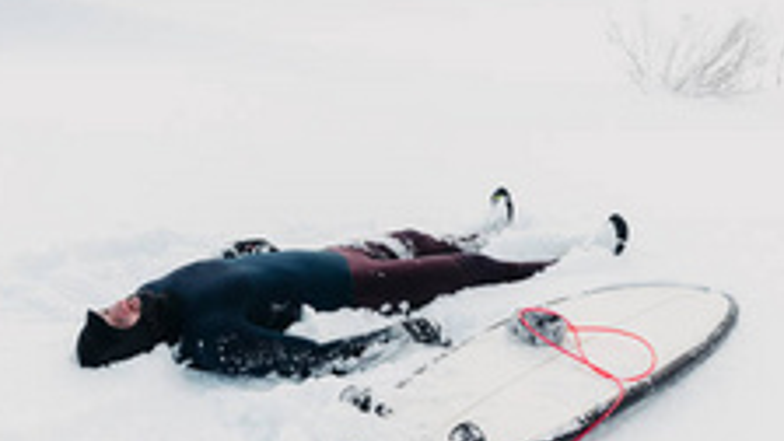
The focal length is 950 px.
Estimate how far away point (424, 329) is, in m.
4.629
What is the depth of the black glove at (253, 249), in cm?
487.1
